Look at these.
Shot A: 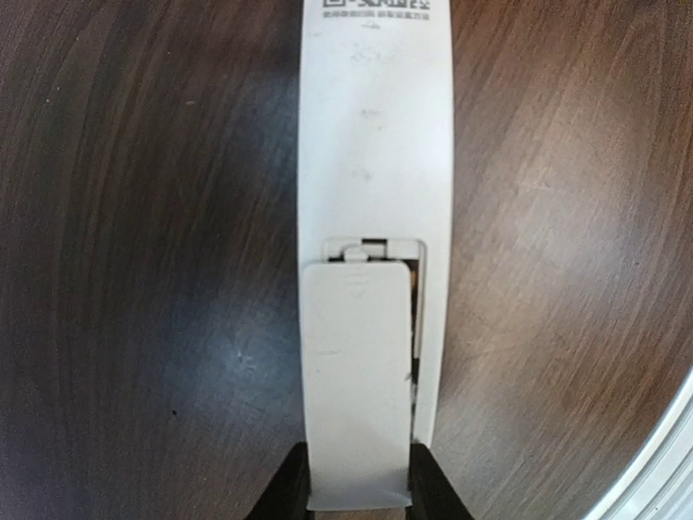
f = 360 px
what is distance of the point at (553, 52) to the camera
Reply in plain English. Measured from the camera, the point at (553, 52) is 8.8 centimetres away.
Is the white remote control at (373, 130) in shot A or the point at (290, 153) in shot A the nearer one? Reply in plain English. Out of the white remote control at (373, 130) in shot A and the point at (290, 153) in shot A, closest to the camera is the white remote control at (373, 130) in shot A.
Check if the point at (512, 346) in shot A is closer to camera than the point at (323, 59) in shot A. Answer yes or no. no
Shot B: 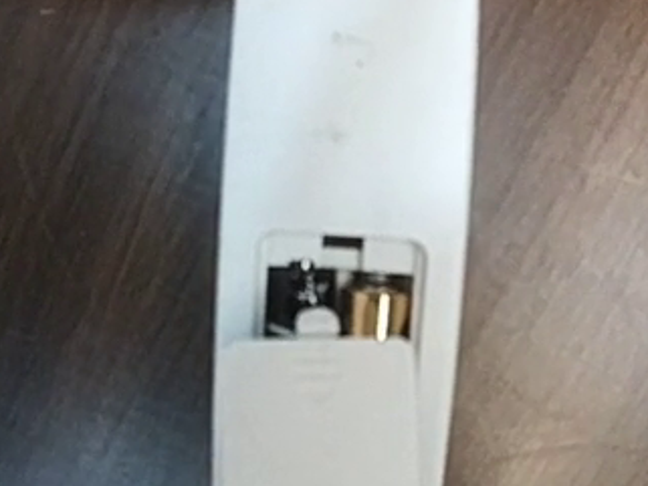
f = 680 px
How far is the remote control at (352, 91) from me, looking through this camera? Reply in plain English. The photo places the remote control at (352, 91) at a depth of 9.4 centimetres.
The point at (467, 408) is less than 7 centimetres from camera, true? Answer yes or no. no
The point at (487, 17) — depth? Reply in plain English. The point at (487, 17) lies at roughly 11.5 centimetres from the camera.
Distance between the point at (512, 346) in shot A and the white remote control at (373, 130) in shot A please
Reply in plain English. The point at (512, 346) in shot A and the white remote control at (373, 130) in shot A sit about 7.8 centimetres from each other.
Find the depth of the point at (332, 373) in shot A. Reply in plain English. Measured from the camera, the point at (332, 373) in shot A is 7.9 centimetres away.
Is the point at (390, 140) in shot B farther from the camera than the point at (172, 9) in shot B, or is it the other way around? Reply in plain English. Ranking the point at (390, 140) in shot B and the point at (172, 9) in shot B by depth, the farther comes out as the point at (172, 9) in shot B.
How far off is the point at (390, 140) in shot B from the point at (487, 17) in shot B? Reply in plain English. The point at (487, 17) in shot B and the point at (390, 140) in shot B are 3.8 centimetres apart.
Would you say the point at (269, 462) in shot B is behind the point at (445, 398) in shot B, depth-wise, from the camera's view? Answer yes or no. no
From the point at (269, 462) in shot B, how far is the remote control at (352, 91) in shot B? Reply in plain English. The direct distance between the point at (269, 462) in shot B and the remote control at (352, 91) in shot B works out to 5.1 centimetres.
